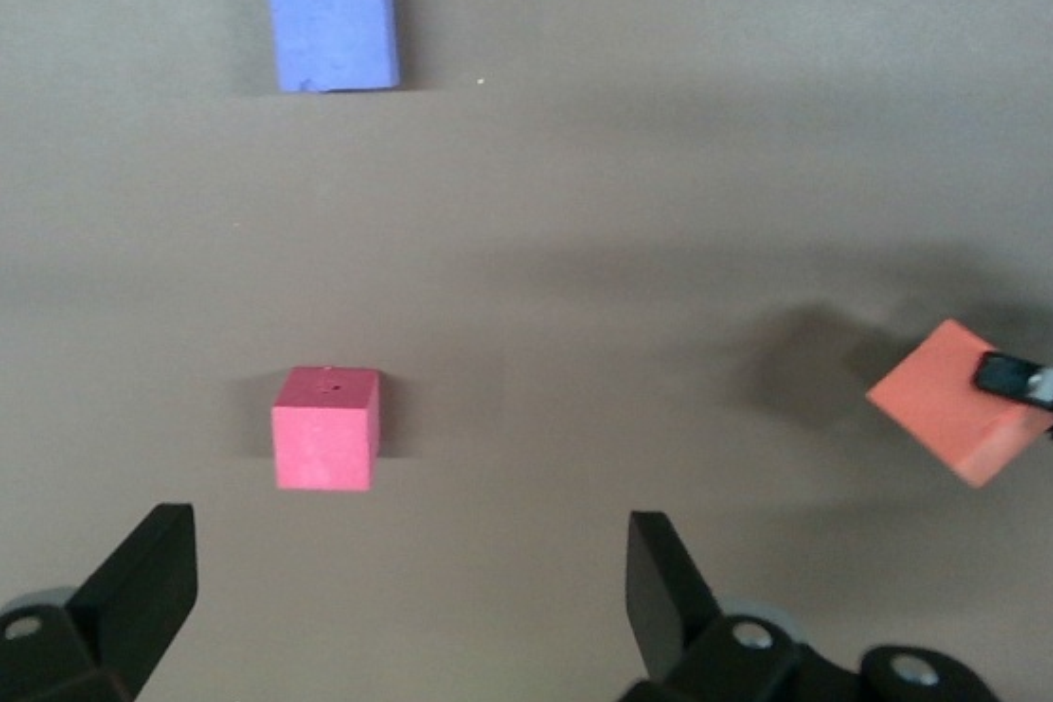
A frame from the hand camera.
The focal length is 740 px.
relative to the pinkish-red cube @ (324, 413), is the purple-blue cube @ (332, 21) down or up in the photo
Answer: up
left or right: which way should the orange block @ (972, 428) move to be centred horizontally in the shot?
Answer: left
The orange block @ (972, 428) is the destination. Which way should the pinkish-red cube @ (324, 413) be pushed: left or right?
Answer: right
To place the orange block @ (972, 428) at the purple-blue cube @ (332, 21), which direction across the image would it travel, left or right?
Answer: left
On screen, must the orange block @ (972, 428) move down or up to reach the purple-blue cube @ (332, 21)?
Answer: up
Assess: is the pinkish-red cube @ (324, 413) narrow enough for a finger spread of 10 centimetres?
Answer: Yep
